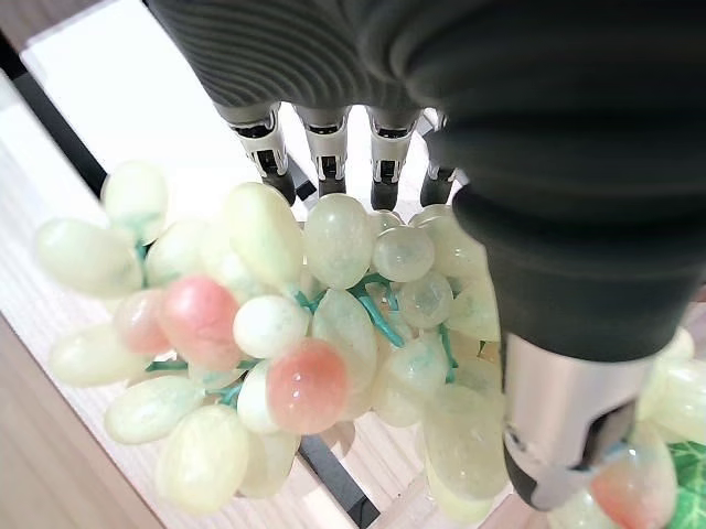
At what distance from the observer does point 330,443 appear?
15.9 cm

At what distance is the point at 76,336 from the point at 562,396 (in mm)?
129

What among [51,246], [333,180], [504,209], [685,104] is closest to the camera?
[685,104]

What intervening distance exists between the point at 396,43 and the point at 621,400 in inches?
2.85

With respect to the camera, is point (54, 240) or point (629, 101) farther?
point (54, 240)

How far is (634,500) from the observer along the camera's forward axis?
0.087 m

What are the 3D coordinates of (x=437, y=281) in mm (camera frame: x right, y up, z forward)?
(26, 1, 117)

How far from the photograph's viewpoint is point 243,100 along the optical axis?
9.2cm

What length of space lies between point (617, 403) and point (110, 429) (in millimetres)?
130

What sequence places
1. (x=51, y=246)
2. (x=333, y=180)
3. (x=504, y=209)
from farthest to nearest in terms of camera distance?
(x=333, y=180) > (x=51, y=246) > (x=504, y=209)

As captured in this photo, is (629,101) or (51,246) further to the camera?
(51,246)

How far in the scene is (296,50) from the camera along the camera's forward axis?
0.230ft

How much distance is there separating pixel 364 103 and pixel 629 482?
0.118m

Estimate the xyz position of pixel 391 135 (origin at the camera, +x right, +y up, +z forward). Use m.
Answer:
(0.011, 0.053, 0.123)

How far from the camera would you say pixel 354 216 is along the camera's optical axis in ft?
0.366

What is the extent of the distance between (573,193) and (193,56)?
7.8cm

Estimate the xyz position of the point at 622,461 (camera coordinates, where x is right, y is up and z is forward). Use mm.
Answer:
(67, -44, 88)

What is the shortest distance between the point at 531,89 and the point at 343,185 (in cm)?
12.0

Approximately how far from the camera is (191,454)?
97mm

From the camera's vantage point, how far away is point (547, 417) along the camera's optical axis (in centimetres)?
6.4

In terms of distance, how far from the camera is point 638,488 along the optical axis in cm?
8.7

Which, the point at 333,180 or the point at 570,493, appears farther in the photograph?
the point at 333,180

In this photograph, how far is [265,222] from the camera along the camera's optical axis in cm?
10.5
